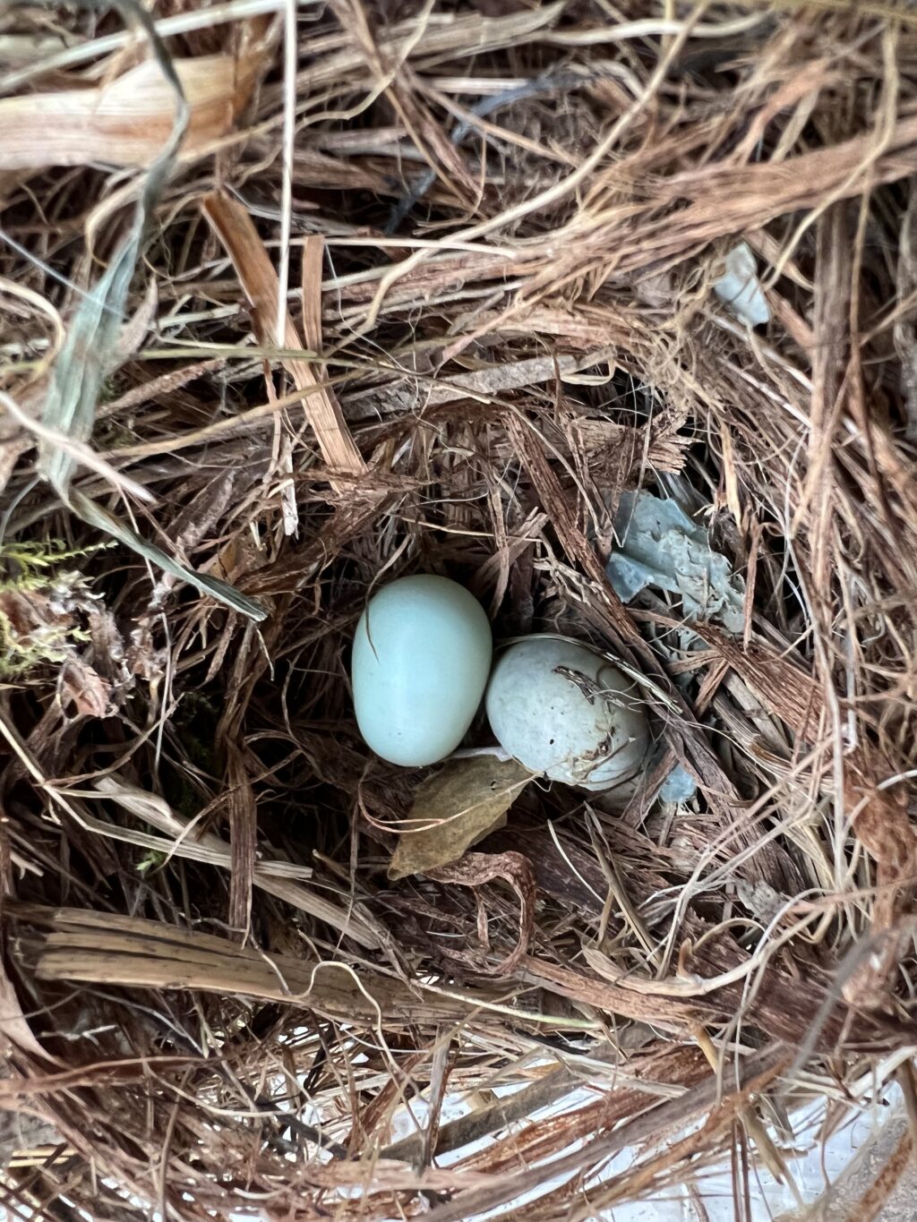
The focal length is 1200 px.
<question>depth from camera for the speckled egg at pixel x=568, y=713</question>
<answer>12.2 cm</answer>
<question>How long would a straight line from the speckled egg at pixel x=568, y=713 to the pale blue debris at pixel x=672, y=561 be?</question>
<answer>1.9 cm</answer>
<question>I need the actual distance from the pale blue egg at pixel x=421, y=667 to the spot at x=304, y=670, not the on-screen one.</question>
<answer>1.7 cm</answer>
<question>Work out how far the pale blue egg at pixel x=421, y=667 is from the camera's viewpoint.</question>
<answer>12.0 cm</answer>
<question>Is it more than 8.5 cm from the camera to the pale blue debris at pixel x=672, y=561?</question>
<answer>yes</answer>
